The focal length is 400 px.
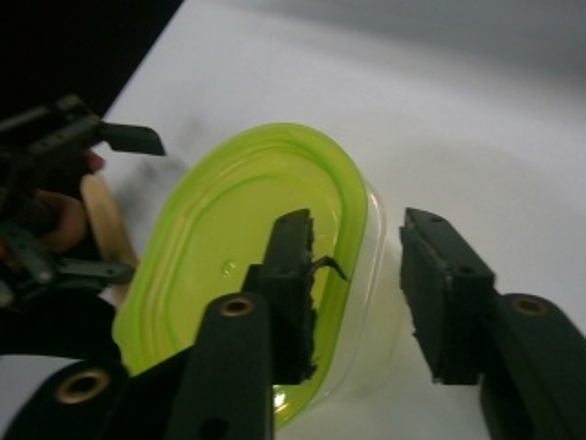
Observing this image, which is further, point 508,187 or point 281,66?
point 281,66

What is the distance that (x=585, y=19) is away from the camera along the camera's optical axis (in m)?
0.145

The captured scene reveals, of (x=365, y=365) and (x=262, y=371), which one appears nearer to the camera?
(x=262, y=371)

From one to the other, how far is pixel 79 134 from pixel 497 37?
0.834 ft

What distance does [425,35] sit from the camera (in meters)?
0.196

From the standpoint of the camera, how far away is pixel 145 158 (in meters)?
0.355

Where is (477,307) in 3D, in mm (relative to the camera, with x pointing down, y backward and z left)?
(16, -70, -34)

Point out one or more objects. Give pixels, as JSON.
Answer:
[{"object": "round yellow-green lidded container", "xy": [229, 248]}]

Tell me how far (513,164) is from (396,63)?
0.089 m

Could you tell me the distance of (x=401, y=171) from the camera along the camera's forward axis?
0.177 m

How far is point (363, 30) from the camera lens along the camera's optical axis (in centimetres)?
23.0

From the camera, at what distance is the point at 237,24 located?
34.1 cm

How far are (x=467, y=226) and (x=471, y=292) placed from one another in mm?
85

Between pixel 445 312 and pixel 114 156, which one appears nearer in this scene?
pixel 445 312

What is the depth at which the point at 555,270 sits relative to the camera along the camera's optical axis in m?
0.122

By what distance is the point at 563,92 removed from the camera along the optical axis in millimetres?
141

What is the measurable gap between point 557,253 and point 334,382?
9.6 centimetres

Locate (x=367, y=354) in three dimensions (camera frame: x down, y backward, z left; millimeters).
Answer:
(54, -156, -30)
